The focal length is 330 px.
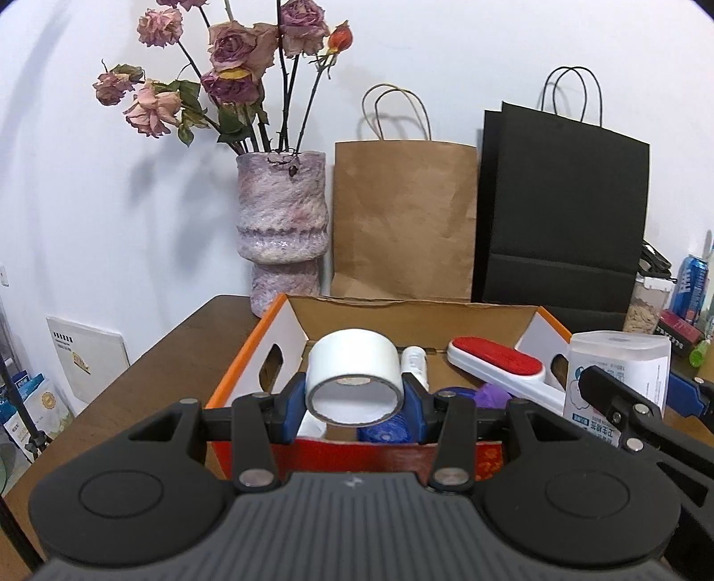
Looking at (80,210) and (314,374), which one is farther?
(80,210)

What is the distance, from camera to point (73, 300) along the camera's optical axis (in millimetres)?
692

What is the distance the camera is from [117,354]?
0.71 m

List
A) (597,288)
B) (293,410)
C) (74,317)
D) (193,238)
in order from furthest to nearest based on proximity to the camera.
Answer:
(74,317)
(193,238)
(597,288)
(293,410)

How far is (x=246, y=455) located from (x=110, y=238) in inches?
30.61

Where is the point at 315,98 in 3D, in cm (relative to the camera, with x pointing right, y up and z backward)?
(-6.2, 31.4, -45.6)

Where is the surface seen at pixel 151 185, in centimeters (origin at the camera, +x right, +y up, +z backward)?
(-40.3, 22.3, -54.5)

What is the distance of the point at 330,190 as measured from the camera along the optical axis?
49.4 cm

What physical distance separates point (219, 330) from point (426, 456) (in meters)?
0.36

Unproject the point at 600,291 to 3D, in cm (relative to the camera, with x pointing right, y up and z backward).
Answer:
(35.3, 1.0, -38.4)

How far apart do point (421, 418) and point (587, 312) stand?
432mm

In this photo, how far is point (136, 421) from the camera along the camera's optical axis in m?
0.26

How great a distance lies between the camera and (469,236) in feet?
1.43

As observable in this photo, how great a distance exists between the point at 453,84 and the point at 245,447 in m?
0.53

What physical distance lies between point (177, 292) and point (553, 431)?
0.69m

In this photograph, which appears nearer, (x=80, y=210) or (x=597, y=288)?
(x=597, y=288)

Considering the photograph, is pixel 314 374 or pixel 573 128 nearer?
pixel 314 374

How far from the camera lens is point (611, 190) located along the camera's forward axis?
0.34 metres

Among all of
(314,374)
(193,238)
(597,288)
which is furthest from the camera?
(193,238)

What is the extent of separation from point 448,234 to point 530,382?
23.2cm

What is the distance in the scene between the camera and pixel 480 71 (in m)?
0.40

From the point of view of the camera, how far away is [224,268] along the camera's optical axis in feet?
1.93

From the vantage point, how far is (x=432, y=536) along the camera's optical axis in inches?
1.67
